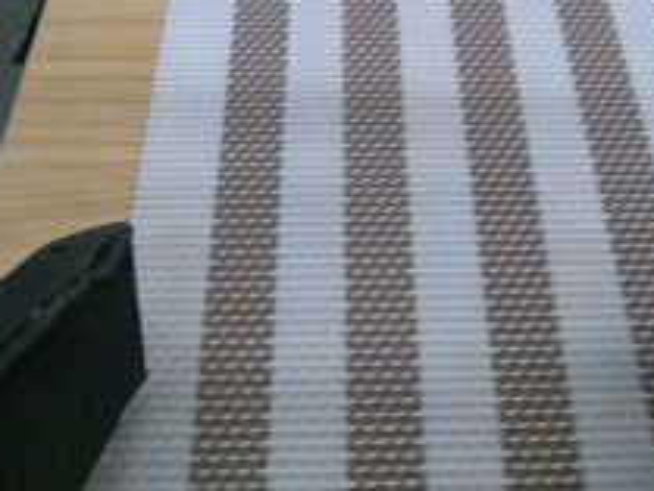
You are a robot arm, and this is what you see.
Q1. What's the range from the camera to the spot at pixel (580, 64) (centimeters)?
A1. 13.2 centimeters

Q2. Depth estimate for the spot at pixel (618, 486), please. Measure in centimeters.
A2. 9.6 centimeters

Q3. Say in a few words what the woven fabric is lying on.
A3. A light wooden surface

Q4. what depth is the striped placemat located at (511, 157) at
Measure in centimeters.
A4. 12.3 centimeters

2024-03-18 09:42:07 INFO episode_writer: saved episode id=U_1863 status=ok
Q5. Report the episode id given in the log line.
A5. The episode id in the log line is U_1863.

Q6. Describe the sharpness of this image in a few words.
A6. Slightly blurry, low detail

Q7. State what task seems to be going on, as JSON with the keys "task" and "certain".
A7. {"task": "unclear; the gripper is close above a striped woven mat", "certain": false}

